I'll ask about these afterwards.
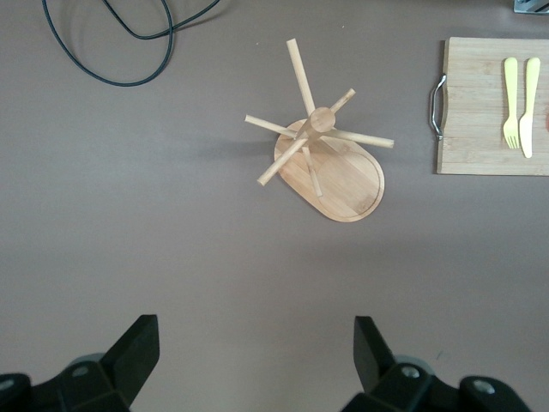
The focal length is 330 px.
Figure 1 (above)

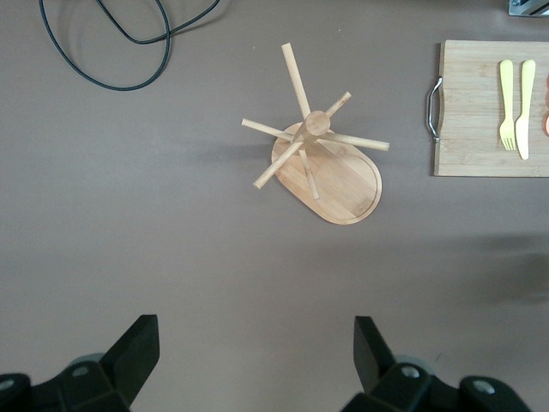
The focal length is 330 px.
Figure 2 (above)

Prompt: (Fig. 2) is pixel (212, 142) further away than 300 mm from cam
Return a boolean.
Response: True

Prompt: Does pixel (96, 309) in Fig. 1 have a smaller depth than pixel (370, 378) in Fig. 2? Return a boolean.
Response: False

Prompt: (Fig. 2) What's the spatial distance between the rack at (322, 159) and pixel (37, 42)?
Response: 538 mm

